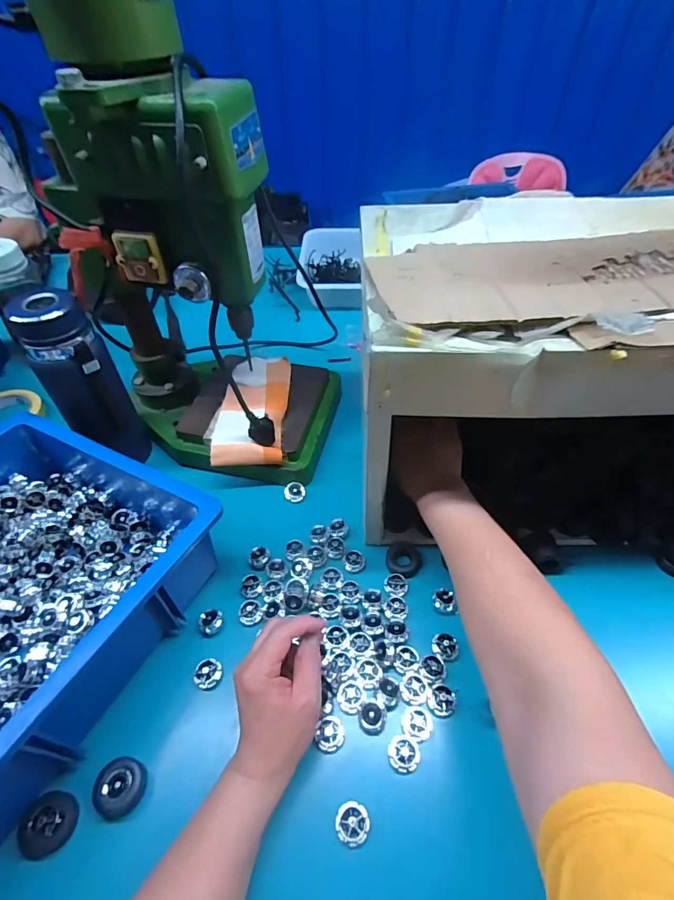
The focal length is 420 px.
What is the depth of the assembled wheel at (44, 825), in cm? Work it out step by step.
Endpoints: (75, 798), (20, 853)
Real size ≈ 6.1 cm
Size in pixels = √((75 − 20)² + (853 − 798)²) = 78 px
Distance = focal length × real size / size in pixels = 420 × 6.1 / 78 = 32.8 cm
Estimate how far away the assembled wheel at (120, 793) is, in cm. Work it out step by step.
Endpoints: (119, 757), (118, 820)
Real size ≈ 5.2 cm
Size in pixels = √((119 − 118)² + (820 − 757)²) = 63 px
Distance = focal length × real size / size in pixels = 420 × 5.2 / 63 = 34.7 cm
